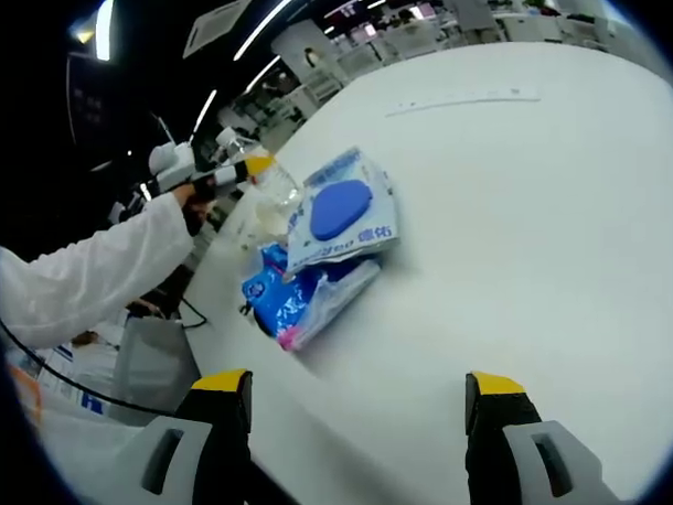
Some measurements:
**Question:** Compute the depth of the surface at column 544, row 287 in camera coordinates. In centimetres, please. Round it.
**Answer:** 11cm, roughly.

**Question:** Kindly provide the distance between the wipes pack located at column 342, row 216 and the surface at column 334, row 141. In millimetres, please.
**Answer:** Around 308mm, point to point.

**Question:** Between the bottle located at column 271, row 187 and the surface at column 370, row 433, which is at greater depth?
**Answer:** The bottle located at column 271, row 187 is further away.

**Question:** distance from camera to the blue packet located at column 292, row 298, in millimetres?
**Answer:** Looks like 214mm.

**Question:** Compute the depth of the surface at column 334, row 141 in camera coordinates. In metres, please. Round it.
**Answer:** Roughly 0.46m from the viewpoint.

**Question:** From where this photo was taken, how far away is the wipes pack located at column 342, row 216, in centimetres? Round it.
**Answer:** I'd estimate 23cm.

